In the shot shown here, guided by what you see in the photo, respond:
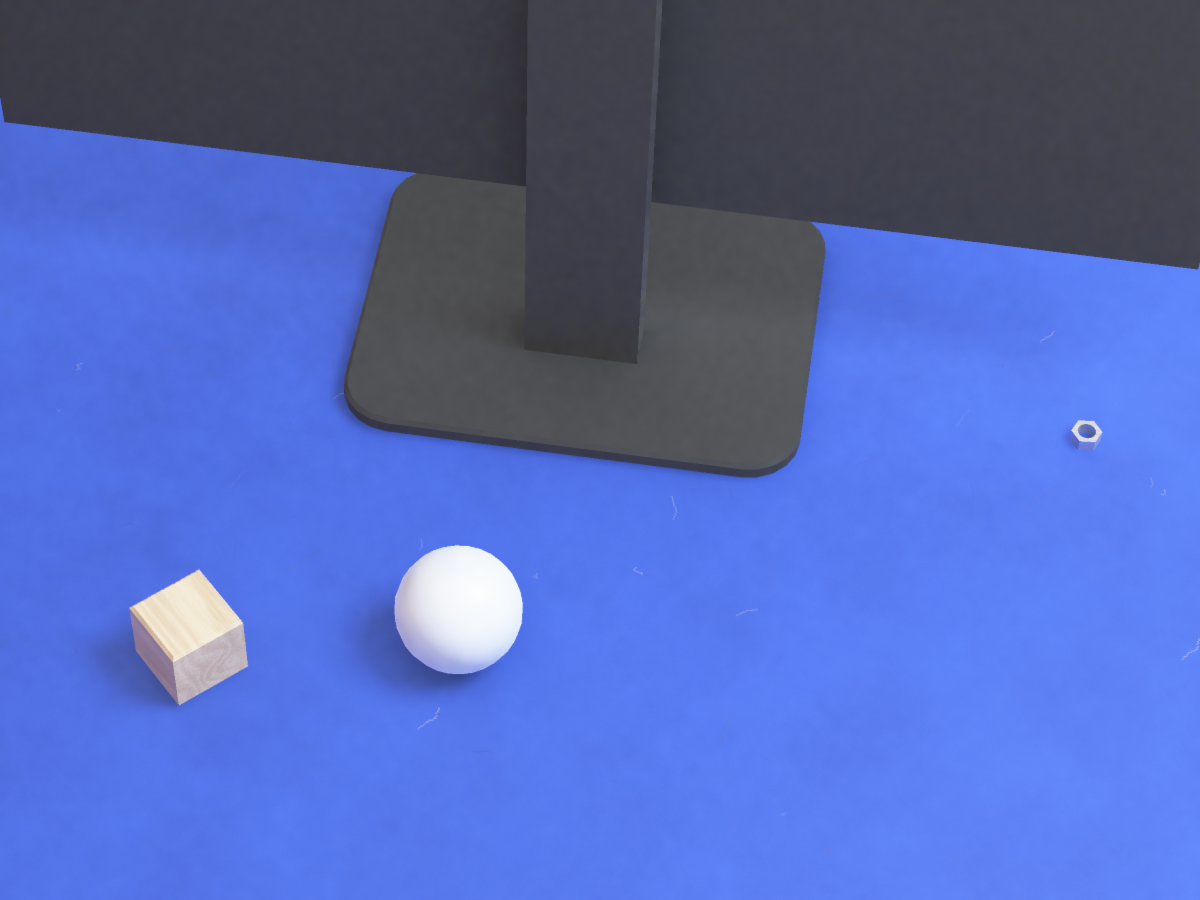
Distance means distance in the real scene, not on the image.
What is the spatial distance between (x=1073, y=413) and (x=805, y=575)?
0.547 ft

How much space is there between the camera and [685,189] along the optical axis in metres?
1.41

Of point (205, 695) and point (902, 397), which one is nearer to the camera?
point (205, 695)

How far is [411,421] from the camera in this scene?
1447 mm

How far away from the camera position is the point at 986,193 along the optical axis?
138.7cm

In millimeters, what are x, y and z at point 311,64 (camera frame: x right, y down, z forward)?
(-131, -175, 1386)

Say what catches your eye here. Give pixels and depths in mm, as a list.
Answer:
- nut (1087, 429): 1463 mm
- block (189, 637): 1333 mm

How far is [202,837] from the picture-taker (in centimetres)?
131.1

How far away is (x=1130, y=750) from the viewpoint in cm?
135.2

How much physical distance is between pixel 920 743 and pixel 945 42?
1.008ft

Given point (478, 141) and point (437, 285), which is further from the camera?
point (437, 285)

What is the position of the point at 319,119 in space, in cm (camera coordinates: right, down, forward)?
(-12.9, -15.3, 141.2)

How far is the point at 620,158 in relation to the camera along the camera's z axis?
1.37 meters

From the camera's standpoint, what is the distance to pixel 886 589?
140.4cm

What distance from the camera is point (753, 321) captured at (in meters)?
1.49

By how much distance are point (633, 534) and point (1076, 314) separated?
0.26m

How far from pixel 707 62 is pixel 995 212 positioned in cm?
15.4
